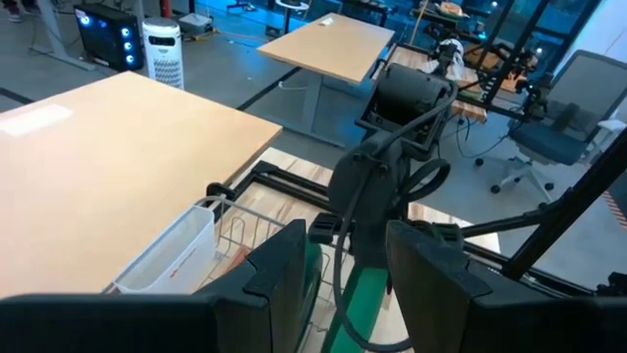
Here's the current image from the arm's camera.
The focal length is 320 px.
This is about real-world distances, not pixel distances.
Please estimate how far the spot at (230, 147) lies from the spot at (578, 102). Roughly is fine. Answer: 10 ft
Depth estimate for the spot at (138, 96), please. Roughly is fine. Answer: 4 ft
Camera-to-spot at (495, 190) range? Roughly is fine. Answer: 9 ft
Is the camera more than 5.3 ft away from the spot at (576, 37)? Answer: yes
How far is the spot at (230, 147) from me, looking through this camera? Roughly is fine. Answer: 3 ft
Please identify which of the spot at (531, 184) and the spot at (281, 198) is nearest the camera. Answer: the spot at (281, 198)
